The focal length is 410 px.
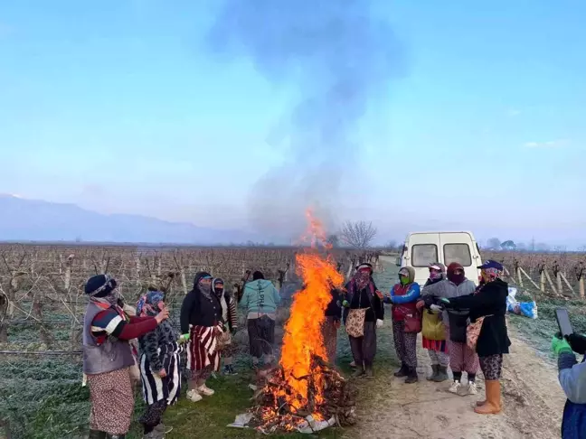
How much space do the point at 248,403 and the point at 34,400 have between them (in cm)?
326

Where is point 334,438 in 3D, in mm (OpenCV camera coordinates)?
(502, 2678, 4957)

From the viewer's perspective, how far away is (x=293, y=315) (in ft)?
21.6

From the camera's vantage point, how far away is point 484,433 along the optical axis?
196 inches

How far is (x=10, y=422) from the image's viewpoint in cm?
543

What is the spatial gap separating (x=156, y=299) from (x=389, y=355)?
18.8 ft

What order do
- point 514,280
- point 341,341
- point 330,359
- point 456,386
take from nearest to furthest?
point 456,386
point 330,359
point 341,341
point 514,280

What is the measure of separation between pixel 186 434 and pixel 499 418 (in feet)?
13.4

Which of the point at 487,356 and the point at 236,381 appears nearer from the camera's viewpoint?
the point at 487,356

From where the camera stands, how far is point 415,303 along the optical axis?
6766 millimetres

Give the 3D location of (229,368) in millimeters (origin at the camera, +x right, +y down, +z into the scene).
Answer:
(-1188, 2790, 7566)

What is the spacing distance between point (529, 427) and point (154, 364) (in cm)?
473

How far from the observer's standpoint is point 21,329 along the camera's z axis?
1166 centimetres

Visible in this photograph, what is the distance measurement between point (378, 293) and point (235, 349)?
11.7ft

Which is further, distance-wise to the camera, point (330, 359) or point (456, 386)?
point (330, 359)

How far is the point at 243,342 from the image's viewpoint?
9812 millimetres

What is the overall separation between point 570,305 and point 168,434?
656 inches

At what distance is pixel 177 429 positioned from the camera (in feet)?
17.0

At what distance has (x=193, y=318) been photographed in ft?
20.4

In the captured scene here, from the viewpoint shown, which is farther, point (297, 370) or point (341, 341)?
point (341, 341)

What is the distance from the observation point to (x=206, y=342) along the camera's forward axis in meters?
6.21

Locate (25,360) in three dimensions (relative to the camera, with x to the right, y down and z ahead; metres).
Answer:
(-5.32, 2.82, 8.09)

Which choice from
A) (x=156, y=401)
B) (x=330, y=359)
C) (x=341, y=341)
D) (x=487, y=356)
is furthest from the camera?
(x=341, y=341)
